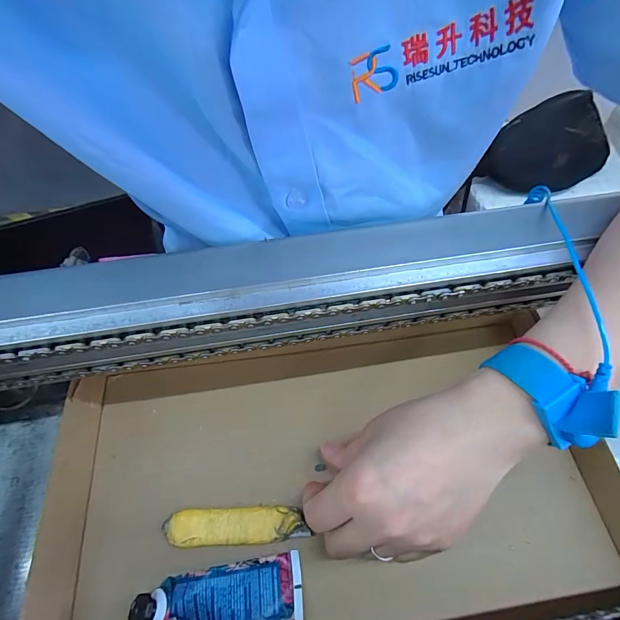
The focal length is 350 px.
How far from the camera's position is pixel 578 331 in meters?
0.161

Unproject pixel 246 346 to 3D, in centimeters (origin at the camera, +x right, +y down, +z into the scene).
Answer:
(-4.0, 2.5, 22.6)

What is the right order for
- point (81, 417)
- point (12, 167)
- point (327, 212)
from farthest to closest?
1. point (12, 167)
2. point (81, 417)
3. point (327, 212)

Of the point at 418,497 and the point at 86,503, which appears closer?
the point at 418,497

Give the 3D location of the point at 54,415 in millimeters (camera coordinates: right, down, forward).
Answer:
(-205, 88, 284)

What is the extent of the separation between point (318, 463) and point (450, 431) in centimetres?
11.6

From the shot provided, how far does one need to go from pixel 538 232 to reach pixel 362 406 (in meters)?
0.166

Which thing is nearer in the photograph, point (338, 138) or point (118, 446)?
point (338, 138)

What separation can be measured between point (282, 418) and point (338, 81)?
21.5 centimetres

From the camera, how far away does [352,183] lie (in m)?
0.206

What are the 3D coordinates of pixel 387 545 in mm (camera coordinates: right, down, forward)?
(42, 127, 172)

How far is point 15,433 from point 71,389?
76mm

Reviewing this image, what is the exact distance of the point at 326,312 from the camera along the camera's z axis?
203 millimetres

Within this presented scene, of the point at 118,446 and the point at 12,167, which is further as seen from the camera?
the point at 12,167

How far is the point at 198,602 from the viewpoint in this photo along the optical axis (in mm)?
193

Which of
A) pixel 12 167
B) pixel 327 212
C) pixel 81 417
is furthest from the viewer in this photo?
pixel 12 167

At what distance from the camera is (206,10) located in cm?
14.4

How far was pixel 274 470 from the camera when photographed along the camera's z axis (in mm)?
245

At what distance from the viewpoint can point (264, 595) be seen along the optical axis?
0.200m

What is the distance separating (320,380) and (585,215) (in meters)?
0.207

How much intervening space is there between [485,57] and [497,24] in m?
0.011

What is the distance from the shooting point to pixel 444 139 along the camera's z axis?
0.195m

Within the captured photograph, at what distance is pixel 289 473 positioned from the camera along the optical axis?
9.54 inches
